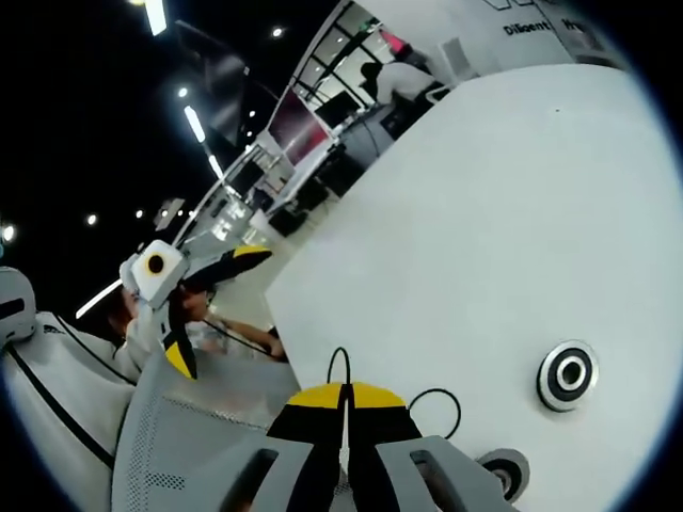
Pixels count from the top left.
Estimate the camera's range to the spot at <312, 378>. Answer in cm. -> 24.0 centimeters.
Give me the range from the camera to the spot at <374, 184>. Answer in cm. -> 48.0 centimeters.
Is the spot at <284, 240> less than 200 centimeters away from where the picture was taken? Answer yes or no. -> No.
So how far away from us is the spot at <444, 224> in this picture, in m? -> 0.242 meters.
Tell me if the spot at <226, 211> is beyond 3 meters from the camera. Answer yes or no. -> Yes.
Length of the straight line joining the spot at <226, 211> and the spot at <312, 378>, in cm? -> 579.4 centimeters.
